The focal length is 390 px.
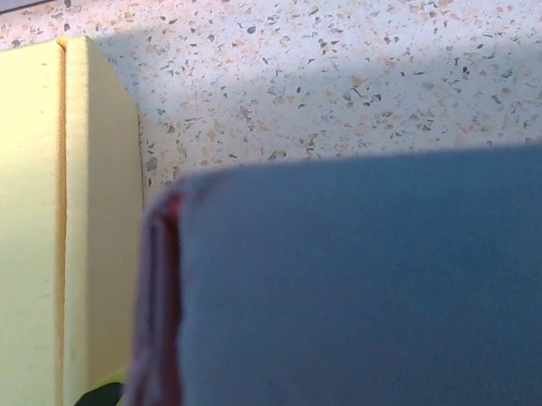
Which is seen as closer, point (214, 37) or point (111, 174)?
point (111, 174)

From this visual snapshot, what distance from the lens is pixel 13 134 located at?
0.314 ft

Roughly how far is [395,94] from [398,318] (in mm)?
94

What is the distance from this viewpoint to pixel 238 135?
13.6 cm

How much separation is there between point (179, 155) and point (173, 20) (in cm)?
5.7

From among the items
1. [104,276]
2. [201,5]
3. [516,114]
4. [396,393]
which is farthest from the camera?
[201,5]

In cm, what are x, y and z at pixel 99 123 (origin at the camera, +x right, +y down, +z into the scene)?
(-4.6, -2.1, 10.3)

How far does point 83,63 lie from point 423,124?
0.105m

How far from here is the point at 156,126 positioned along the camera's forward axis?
0.140 meters

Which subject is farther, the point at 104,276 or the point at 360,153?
the point at 360,153

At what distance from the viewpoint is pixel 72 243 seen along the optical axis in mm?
87

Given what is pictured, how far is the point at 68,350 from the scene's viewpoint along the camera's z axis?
0.081 metres

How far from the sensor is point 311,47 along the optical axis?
14.2 centimetres

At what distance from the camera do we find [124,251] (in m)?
0.109

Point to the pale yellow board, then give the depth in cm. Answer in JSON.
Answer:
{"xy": [7, 261], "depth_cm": 8.7}

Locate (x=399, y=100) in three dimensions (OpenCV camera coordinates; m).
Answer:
(0.044, -0.035, 0.134)

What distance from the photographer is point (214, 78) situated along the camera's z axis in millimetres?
142

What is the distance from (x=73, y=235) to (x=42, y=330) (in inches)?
0.84
